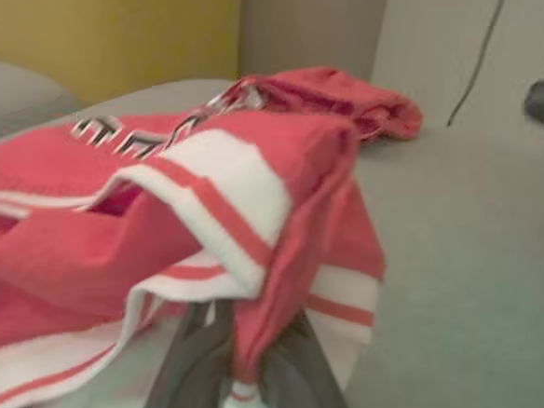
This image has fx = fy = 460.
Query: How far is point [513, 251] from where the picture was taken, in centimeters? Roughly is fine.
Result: Approx. 29 cm.
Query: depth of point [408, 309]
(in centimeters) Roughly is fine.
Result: Approx. 22 cm.
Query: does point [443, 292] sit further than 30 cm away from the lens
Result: No.
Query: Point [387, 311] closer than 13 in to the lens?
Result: Yes.
